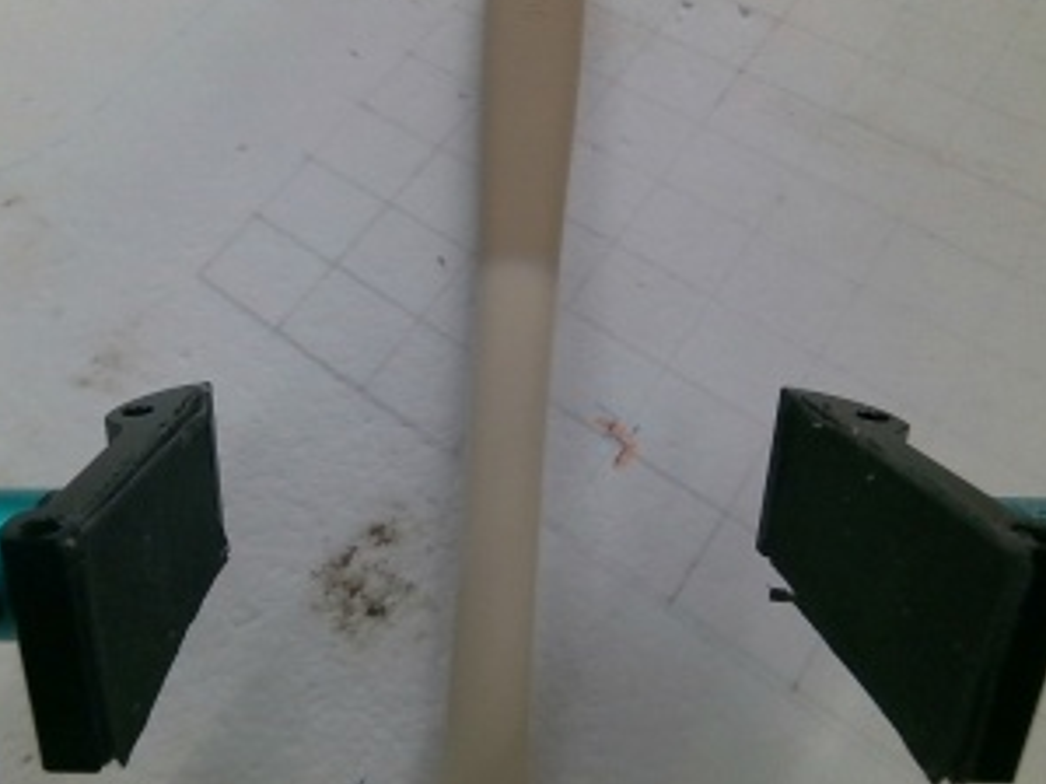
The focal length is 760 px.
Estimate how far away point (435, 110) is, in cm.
18.4
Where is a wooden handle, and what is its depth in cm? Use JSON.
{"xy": [505, 481], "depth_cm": 14.7}
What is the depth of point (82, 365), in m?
0.164
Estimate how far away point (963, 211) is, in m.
0.162
